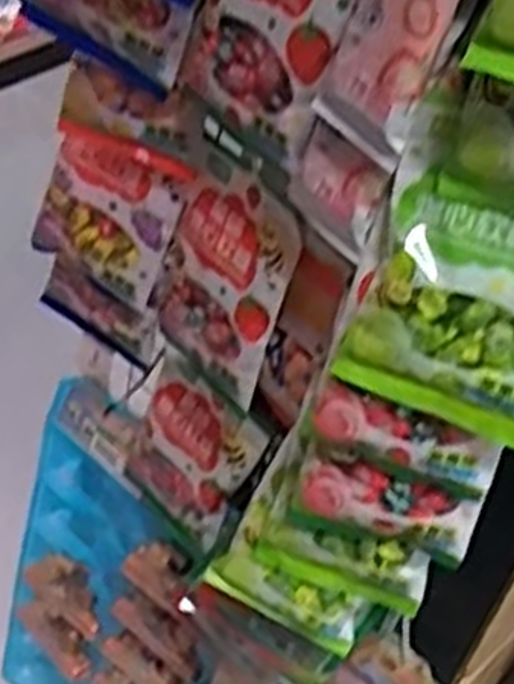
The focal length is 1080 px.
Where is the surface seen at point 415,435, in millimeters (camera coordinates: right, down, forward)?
(104, 63, 724)

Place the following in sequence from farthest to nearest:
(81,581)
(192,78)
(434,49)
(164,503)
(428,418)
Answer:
(81,581), (164,503), (192,78), (428,418), (434,49)

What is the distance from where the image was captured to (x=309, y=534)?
834 mm

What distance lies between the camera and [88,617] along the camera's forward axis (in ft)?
4.21

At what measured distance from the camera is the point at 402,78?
2.038 ft

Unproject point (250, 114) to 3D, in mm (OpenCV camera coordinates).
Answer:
(-6, -151, 745)

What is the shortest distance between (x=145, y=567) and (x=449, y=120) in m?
0.66

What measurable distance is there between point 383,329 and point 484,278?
69mm

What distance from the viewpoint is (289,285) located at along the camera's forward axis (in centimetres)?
80.7

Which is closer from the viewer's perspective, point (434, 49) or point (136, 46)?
point (434, 49)

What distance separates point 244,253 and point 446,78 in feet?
0.80

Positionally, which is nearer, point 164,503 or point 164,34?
point 164,34

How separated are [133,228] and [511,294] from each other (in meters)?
0.37

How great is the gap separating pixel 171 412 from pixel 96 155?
0.24m

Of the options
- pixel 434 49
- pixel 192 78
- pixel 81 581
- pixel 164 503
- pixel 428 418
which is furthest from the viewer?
pixel 81 581

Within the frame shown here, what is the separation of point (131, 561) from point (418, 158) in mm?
651

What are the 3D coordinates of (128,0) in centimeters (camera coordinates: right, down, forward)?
(-9.2, -23.8, 77.8)

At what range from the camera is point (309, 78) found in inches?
27.70

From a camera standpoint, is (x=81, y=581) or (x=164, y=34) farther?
(x=81, y=581)

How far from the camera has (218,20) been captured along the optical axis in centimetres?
75.6

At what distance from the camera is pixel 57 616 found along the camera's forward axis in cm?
131.0

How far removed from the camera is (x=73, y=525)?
49.25 inches

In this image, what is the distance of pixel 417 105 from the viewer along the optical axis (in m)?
0.63
